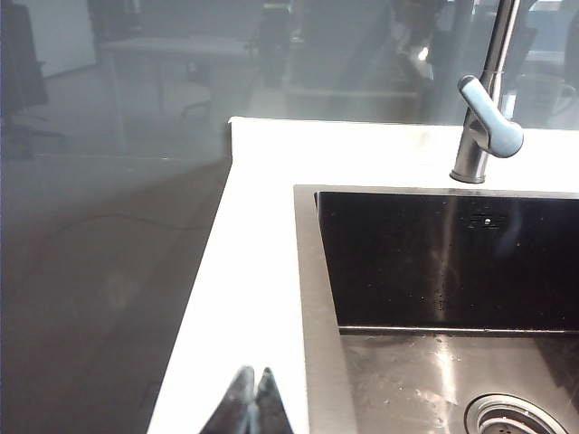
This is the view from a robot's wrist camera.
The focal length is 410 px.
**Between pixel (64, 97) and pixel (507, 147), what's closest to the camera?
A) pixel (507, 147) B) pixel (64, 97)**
A)

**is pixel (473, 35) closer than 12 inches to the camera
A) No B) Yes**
A)

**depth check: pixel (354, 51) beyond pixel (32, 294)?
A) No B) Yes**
A)

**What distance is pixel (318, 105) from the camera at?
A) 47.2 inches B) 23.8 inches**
B)

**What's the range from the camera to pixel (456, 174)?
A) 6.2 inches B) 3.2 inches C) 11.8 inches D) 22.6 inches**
D)

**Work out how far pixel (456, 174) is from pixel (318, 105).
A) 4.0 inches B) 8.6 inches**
B)

